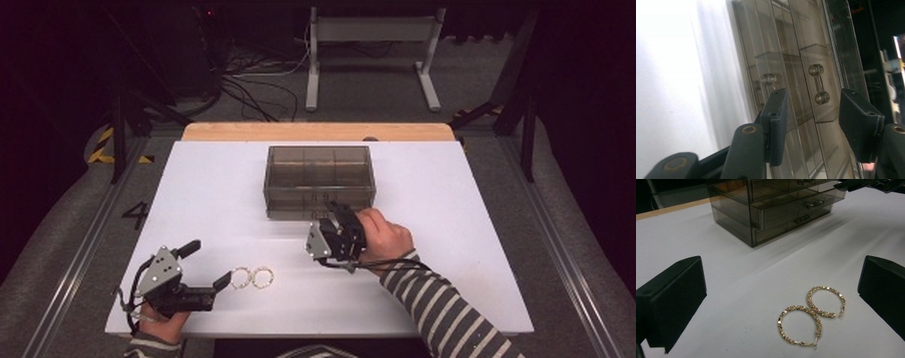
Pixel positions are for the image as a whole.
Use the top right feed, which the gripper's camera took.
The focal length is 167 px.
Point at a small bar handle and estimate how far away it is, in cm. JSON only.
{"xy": [818, 83], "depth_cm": 14.8}
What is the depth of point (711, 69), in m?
0.156
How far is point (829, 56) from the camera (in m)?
0.144
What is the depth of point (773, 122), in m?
0.069
